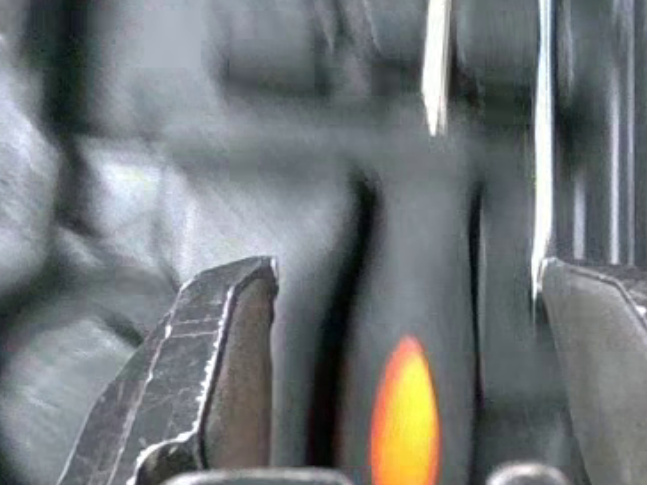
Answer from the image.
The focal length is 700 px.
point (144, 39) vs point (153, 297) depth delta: 3.9 cm
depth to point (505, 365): 12.0 cm
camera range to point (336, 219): 13.0 cm
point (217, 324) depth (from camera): 6.9 cm
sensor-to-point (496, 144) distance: 13.1 cm
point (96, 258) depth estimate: 12.2 cm
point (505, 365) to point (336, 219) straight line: 4.0 cm
